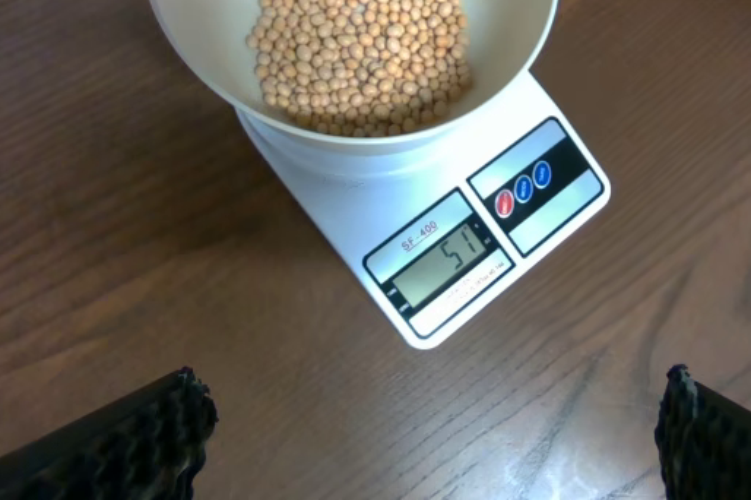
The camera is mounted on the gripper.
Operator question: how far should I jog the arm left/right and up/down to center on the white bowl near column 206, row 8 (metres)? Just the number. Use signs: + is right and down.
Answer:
[-0.105, -0.072]
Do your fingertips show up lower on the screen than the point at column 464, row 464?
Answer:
no
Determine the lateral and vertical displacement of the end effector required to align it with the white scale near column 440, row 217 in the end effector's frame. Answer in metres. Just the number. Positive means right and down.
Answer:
[0.001, 0.032]
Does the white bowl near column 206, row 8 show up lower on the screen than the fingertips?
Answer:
no
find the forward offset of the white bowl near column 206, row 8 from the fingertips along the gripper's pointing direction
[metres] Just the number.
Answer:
0.166
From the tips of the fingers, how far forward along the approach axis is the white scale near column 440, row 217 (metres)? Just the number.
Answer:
0.168
